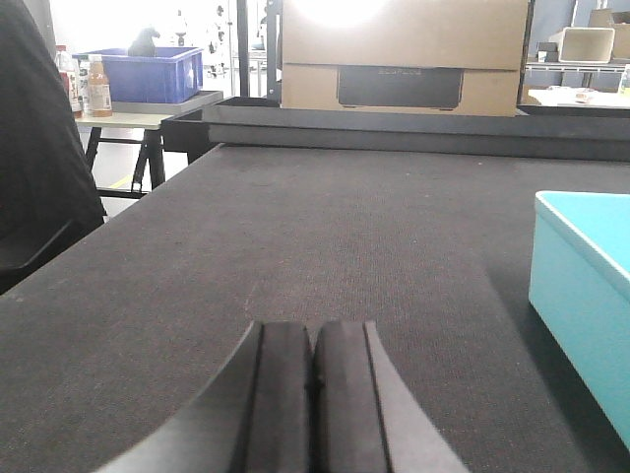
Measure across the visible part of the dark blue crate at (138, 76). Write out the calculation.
True size ≈ 12.7 cm
Edges: (138, 56), (138, 101)
Size in pixels = 101 - 56 = 45 px
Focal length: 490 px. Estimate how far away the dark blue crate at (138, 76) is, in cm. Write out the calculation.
Distance from the camera = focal length · true size / size in pixels = 490 · 12.7 / 45 = 138.3 cm
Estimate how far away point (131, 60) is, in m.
1.404
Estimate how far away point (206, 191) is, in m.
0.738
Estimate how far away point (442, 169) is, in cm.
85.9
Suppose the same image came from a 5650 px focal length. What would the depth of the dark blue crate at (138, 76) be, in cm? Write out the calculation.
Distance from the camera = focal length · true size / size in pixels = 5650 · 12.7 / 45 = 1594.6 cm
